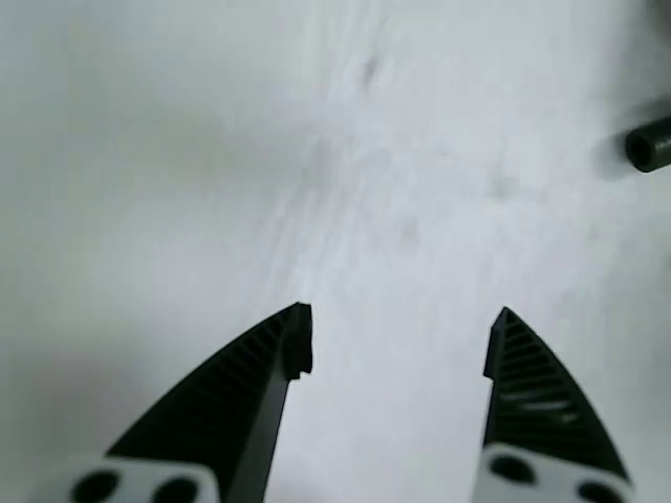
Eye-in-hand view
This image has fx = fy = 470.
Query: Need depth of the spot at 512,136 from the camera.
(A) 8in
(B) 17in
Result: A
Query: The spot at 419,435 and the spot at 216,442: which one is nearer to the camera?
(A) the spot at 216,442
(B) the spot at 419,435
Result: A
Query: Which is farther out, the spot at 533,419 or the spot at 373,356?
(A) the spot at 373,356
(B) the spot at 533,419
Result: A
Query: Please estimate how far the spot at 533,419 lies from the spot at 419,435.
(A) 5in
(B) 8in
(C) 11in
(D) 3in
Result: A
Query: Along the viewing direction, how far away is the spot at 328,475?
(A) 8in
(B) 34in
(C) 69in
(D) 17in
Result: A
